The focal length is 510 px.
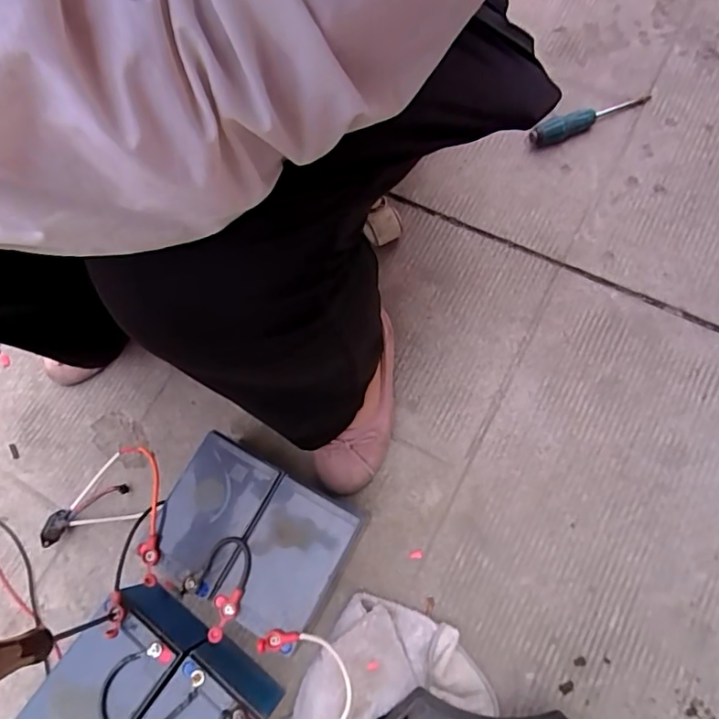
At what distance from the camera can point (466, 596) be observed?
1.931 feet

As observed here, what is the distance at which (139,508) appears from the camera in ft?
2.133

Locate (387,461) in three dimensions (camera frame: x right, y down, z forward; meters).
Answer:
(0.035, 0.126, 0.636)

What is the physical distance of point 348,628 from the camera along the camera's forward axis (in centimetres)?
54.6

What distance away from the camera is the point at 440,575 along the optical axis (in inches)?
23.47

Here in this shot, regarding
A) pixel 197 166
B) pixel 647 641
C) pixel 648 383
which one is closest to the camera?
pixel 197 166

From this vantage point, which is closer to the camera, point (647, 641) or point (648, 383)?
point (647, 641)

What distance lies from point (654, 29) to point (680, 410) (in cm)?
56.8

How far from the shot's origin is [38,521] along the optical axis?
25.68 inches

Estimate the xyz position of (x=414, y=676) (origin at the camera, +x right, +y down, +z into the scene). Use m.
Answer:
(0.058, 0.333, 0.539)

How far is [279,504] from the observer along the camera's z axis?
540 millimetres

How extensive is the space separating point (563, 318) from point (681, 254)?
0.590 ft

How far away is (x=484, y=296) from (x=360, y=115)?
0.522 meters

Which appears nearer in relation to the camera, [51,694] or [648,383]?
[51,694]

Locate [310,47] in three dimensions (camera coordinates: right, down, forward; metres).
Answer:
(-0.015, -0.099, 0.162)

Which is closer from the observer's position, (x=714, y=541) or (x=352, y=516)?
(x=352, y=516)

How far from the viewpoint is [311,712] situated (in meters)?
0.518

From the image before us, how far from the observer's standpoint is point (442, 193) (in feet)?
2.388

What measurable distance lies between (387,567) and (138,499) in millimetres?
324

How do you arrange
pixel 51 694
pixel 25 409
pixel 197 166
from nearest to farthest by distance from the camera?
pixel 197 166
pixel 51 694
pixel 25 409

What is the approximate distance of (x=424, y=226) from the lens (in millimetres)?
718

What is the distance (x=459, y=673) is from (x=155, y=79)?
61.3 centimetres

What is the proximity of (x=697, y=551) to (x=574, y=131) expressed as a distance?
1.849 ft
